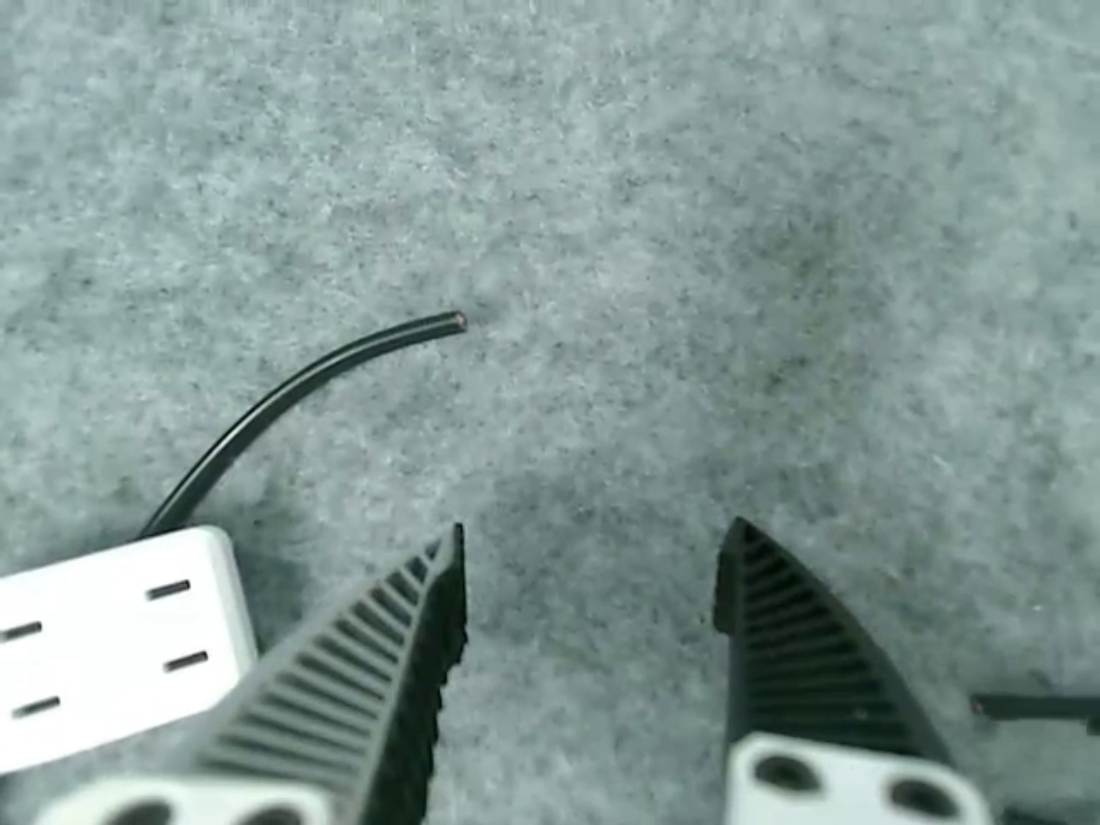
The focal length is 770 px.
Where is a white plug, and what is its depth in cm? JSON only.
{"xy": [124, 640], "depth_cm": 11.4}
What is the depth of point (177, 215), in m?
0.144
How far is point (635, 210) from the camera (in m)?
0.148
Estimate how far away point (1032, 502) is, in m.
0.145
